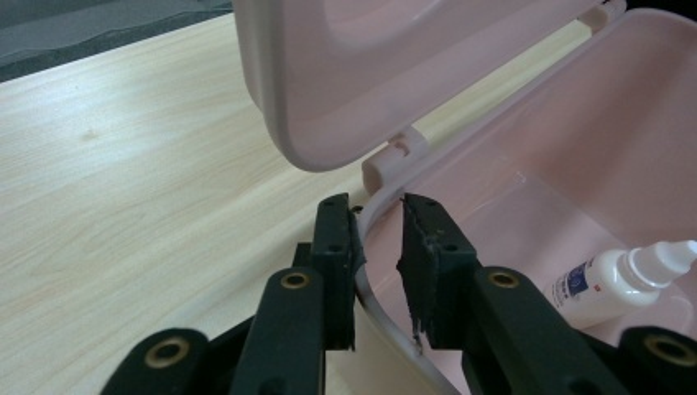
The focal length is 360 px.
> In terms of distance to the camera, which is greater: the surface at 51,331 or the surface at 278,175?
The surface at 278,175
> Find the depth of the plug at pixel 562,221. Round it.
Not found
> closer to camera: the surface at 203,122 or the hinge at pixel 385,167?
The hinge at pixel 385,167
